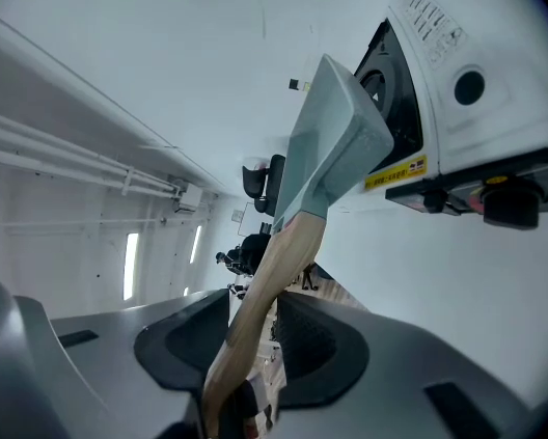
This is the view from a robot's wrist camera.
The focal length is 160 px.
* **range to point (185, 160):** 6.7 feet
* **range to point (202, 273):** 16.4 feet
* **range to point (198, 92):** 2.0 feet
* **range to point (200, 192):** 13.4 feet
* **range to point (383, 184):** 0.5 feet
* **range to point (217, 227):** 17.3 feet
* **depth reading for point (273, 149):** 4.0 feet
